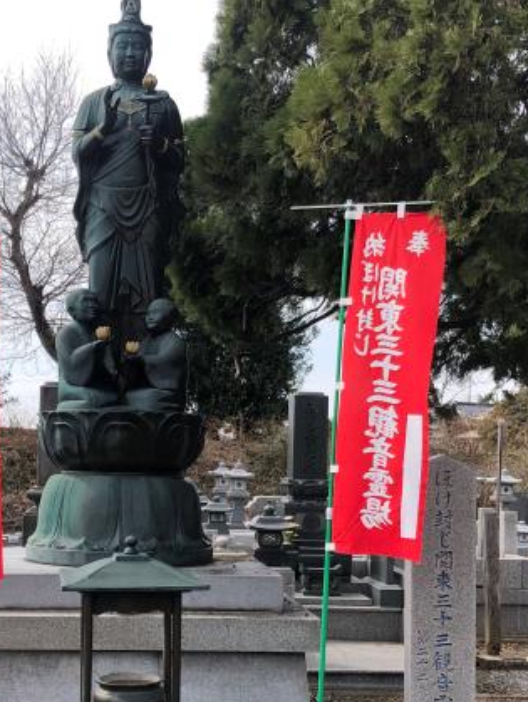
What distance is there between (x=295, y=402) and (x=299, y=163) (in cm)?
777

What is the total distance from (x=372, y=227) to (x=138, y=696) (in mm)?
3001

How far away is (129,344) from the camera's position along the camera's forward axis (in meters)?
6.86

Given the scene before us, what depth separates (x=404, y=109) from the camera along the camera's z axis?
558 cm

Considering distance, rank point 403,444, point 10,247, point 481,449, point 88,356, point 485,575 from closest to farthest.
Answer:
point 403,444 → point 88,356 → point 485,575 → point 10,247 → point 481,449

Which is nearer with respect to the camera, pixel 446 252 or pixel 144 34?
pixel 446 252

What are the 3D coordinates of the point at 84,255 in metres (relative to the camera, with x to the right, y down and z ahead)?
(-1.28, -0.68, 7.26)

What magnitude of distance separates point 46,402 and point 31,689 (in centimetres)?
594

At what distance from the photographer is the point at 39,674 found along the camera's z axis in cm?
537

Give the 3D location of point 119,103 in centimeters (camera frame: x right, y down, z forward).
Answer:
(-99, -168, 706)

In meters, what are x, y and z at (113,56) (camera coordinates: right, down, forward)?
(-1.05, -2.02, 7.17)

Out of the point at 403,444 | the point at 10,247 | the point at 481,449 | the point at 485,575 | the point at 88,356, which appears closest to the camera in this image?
the point at 403,444

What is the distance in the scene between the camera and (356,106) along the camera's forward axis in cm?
588

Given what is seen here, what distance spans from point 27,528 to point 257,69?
14.2 feet

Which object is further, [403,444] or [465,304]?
[465,304]

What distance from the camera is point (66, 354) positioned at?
22.1 feet

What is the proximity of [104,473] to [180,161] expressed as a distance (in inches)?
89.1

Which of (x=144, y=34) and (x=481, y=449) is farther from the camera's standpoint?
(x=481, y=449)

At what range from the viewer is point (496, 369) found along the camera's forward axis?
7345 mm

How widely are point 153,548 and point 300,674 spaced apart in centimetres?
113

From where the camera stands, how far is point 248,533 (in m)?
13.5

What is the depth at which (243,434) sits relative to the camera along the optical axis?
2287cm

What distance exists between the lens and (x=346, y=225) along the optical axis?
5.81m
